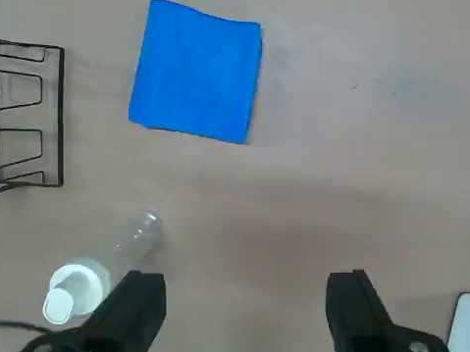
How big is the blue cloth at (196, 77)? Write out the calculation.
True size ≈ 17.9 cm
Edge pixels: (186, 132), (209, 14)
Size in the image = √((209 − 186)² + (132 − 14)²) = 120 px
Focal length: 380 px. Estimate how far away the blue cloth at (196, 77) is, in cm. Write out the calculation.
Distance from the camera = focal length × true size ÷ size in the image = 380 × 17.9 ÷ 120 = 56.7 cm
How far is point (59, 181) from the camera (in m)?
0.63
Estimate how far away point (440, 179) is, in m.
0.62
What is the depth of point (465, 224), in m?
0.63
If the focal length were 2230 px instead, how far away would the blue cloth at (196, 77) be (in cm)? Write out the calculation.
Distance from the camera = focal length × true size ÷ size in the image = 2230 × 17.9 ÷ 120 = 332.6 cm
